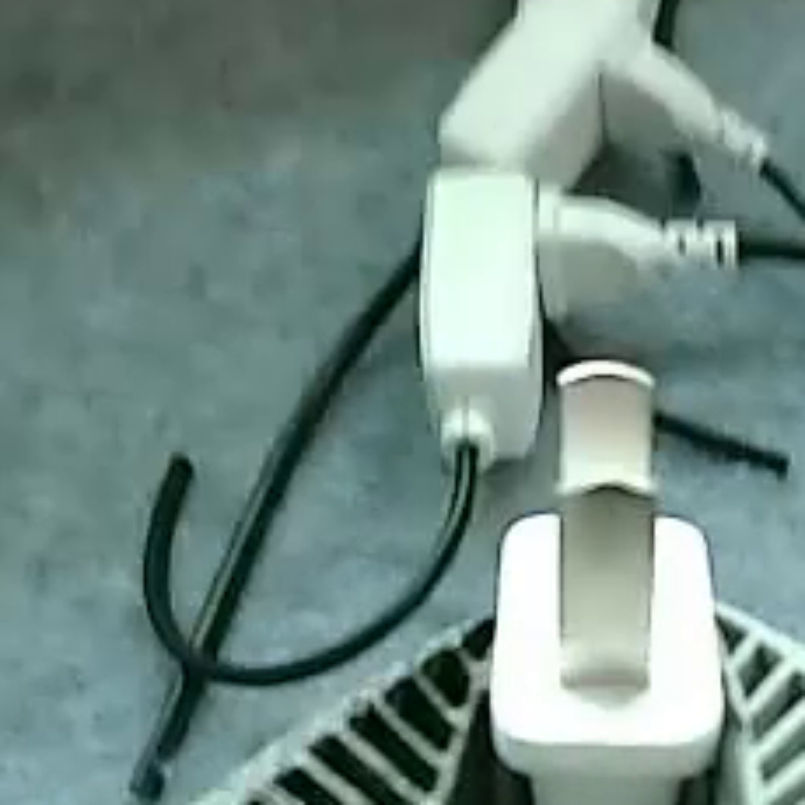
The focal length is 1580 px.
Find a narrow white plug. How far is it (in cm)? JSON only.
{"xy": [477, 253], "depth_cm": 28.9}
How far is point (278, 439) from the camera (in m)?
0.305
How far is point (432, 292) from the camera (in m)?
0.283
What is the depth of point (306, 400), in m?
0.306
